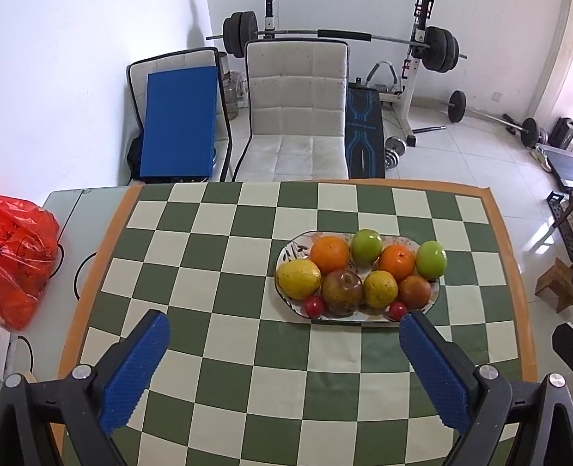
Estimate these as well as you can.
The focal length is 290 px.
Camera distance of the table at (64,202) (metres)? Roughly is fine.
0.60
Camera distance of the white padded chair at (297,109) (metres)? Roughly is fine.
1.08
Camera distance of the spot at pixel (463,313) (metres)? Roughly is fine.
0.42
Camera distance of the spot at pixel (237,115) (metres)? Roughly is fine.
2.06
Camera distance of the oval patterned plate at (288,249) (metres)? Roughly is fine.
0.47
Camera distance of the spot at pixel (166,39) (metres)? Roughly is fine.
1.15
